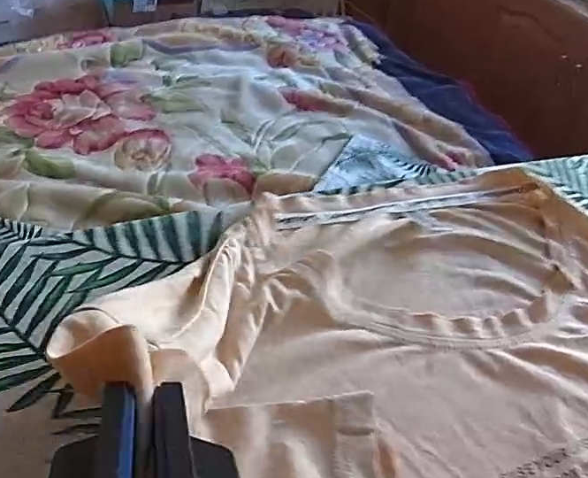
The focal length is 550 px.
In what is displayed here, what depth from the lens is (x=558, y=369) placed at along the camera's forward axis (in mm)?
257

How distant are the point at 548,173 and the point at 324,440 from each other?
0.321m

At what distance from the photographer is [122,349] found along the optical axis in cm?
11.8

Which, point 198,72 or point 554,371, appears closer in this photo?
point 554,371

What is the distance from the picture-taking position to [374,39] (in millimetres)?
1365

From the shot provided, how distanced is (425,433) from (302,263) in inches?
4.17

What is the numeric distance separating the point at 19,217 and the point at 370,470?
1.904 feet

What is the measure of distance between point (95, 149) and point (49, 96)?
212 mm

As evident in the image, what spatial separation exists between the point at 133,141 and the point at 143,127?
0.046 meters

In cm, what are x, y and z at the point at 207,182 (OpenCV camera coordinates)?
(-11.8, -7.7, 74.6)

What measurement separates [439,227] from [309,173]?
1.603 ft

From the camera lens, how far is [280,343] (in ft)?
0.776

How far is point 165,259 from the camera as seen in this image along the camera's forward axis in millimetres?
265

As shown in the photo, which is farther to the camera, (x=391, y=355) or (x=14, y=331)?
(x=391, y=355)

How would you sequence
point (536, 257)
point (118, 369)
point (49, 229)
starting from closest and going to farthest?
point (118, 369) < point (536, 257) < point (49, 229)

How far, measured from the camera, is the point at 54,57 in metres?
0.990

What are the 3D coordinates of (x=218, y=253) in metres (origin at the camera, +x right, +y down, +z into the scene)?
(-0.035, 0.007, 0.253)

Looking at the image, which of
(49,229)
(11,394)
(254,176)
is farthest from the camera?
(254,176)

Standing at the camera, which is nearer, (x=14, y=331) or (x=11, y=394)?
(x=11, y=394)

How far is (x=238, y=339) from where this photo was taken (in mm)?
232

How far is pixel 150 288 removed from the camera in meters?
0.225

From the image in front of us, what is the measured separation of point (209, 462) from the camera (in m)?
0.091

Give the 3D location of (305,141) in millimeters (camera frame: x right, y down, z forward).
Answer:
(22, -157, 881)
